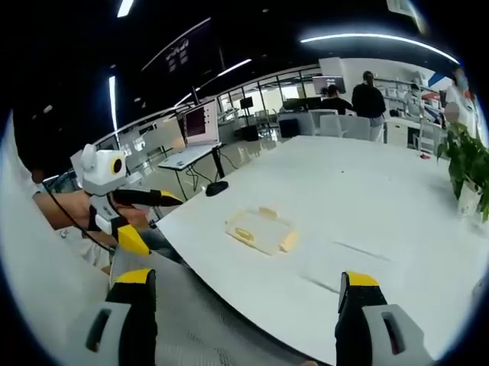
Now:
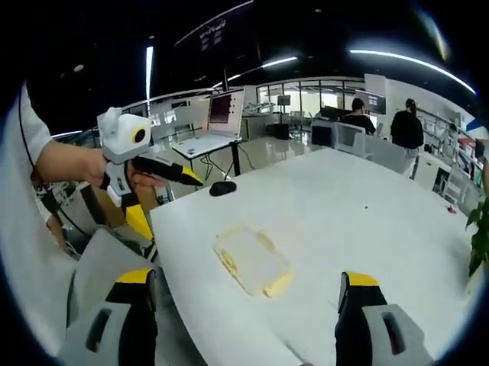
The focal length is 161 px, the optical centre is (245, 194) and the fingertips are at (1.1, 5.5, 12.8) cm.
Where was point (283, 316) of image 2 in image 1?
[303, 262]
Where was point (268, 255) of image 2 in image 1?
[272, 223]
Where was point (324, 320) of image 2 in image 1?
[337, 255]
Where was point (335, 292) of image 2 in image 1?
[338, 235]
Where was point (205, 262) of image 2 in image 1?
[222, 243]
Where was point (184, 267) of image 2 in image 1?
[204, 253]
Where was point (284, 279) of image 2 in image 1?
[292, 235]
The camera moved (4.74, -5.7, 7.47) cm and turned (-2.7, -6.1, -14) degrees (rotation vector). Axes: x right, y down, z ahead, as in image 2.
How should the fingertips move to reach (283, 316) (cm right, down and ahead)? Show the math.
In image 1: (303, 262)
Lens distortion: too large to triangulate
Depth ≈ 20.9 cm
Right of the camera ≈ 6.5 cm
Down from the camera ≈ 20.7 cm
Offset = (right, down, depth) - fingertips = (6.5, 20.7, 20.9) - (1.1, 5.5, 12.8) = (5.4, 15.2, 8.1) cm
Would closing now pinch that exact spot? no
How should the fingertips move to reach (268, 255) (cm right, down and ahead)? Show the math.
In image 1: (272, 223)
Lens distortion: too large to triangulate
Depth ≈ 33.3 cm
Right of the camera ≈ 5.1 cm
Down from the camera ≈ 13.4 cm
Offset = (right, down, depth) - fingertips = (5.1, 13.4, 33.3) - (1.1, 5.5, 12.8) = (4.0, 7.9, 20.5) cm
Would closing now pinch that exact spot? no
